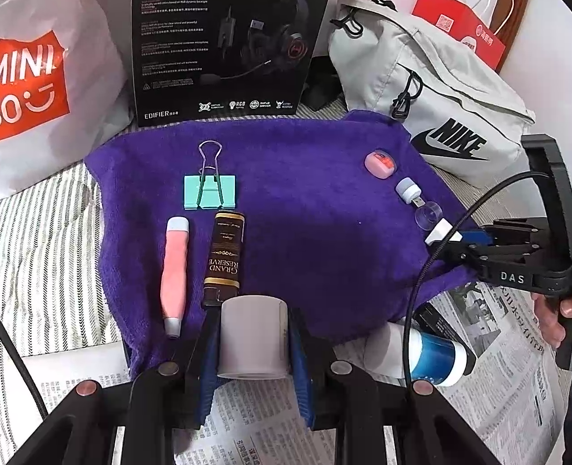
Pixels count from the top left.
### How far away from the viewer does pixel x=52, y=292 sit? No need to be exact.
Around 6 in.

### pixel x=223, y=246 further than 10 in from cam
Nope.

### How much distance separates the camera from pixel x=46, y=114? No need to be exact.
Around 5 in.

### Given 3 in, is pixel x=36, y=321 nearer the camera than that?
Nope.

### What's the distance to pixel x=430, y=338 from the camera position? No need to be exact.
Around 6 in.

